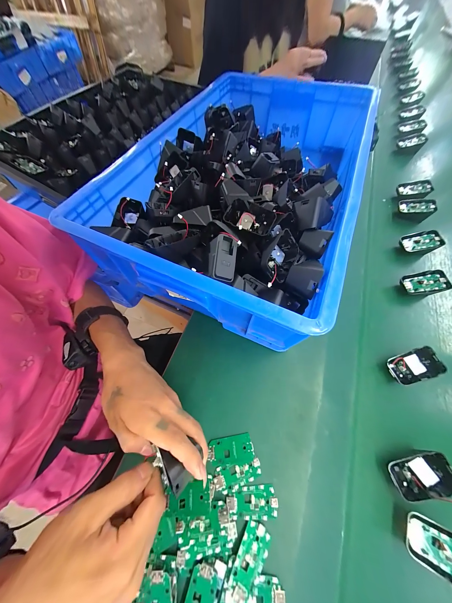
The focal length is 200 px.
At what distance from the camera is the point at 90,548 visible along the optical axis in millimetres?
143

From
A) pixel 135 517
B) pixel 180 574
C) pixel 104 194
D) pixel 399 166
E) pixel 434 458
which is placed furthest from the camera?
pixel 399 166

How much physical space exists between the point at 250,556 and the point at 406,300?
480mm

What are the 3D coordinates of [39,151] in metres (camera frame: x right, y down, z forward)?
(-0.478, -0.384, 0.501)

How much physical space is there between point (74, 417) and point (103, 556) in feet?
0.845

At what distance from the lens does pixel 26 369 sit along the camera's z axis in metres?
0.263

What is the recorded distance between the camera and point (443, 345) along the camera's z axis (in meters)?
0.352

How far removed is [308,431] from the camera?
28.8 centimetres

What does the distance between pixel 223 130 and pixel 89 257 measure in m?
0.404

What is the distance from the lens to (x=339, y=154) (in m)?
0.590

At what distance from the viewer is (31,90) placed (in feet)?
4.927

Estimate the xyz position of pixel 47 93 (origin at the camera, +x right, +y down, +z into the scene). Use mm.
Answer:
(-1450, -1691, 1587)

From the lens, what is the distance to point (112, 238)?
257 mm

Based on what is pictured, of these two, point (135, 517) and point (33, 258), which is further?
point (33, 258)

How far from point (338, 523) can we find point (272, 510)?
0.277ft

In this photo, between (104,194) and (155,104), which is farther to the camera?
(155,104)

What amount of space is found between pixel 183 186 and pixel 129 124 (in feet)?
1.496

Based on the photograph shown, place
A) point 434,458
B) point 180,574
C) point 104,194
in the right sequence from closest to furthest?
point 180,574 < point 434,458 < point 104,194

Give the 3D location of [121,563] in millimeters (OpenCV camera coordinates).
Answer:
(-75, 187, 140)

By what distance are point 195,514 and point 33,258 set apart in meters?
0.364

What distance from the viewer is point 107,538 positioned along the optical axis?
0.149 meters

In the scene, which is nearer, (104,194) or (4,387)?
(4,387)

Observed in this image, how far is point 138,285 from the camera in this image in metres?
0.380
